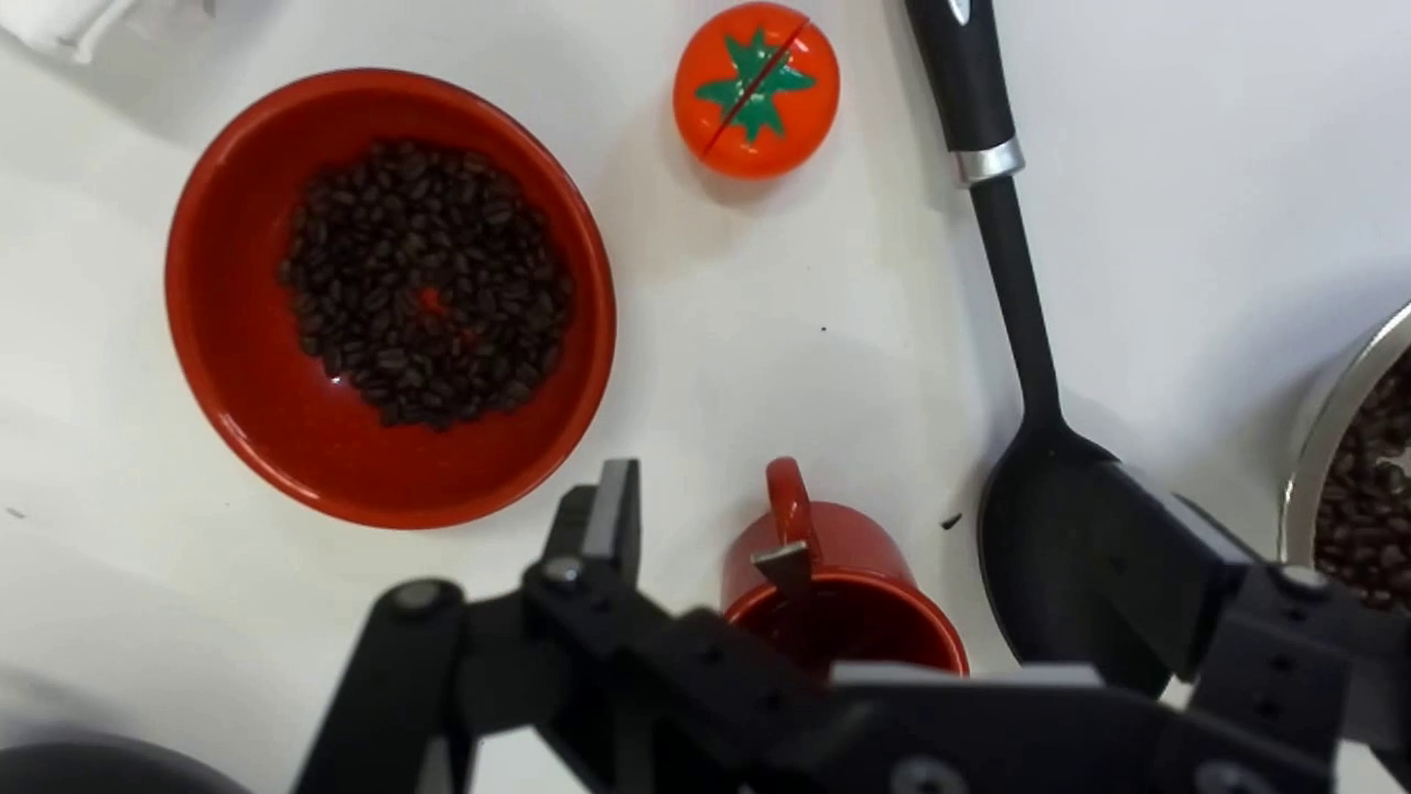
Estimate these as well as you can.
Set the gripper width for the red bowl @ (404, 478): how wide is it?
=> 16.4 cm
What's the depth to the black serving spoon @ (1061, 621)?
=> 31.2 cm
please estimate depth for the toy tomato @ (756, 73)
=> 27.2 cm
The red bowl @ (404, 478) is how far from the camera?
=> 32.2 cm
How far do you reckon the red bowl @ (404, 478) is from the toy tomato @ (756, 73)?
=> 20.3 cm
